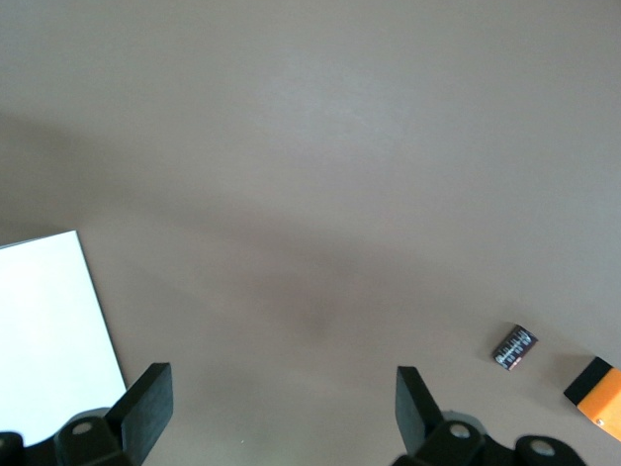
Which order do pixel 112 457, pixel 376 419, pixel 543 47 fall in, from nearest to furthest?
pixel 112 457 < pixel 543 47 < pixel 376 419

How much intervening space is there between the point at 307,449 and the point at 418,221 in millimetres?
396

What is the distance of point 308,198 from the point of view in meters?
0.520

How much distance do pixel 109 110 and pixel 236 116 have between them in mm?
169

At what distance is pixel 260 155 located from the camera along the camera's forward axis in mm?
511

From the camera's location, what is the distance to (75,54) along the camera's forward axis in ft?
1.613

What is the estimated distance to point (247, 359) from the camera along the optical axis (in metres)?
0.568

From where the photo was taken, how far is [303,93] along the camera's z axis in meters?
0.495

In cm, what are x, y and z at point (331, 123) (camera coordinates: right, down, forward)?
(2.8, -14.3, 50.1)

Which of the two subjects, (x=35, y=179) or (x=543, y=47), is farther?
(x=35, y=179)

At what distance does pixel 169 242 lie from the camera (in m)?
0.536

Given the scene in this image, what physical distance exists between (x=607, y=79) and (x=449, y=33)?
0.212 meters

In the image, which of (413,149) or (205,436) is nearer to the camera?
(413,149)

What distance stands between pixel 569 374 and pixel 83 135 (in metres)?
0.772

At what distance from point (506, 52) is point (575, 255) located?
29.0 cm

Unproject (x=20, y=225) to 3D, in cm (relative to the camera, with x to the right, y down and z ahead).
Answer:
(-40.8, -1.1, 53.6)

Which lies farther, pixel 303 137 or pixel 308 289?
pixel 308 289

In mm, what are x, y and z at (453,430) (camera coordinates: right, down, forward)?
(39, 54, 103)

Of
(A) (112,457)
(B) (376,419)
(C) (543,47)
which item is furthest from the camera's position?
(B) (376,419)

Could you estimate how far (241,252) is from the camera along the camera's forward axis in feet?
1.761

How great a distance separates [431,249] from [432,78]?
0.739ft

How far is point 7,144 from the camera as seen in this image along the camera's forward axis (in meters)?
0.515

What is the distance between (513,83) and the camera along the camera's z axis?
486mm
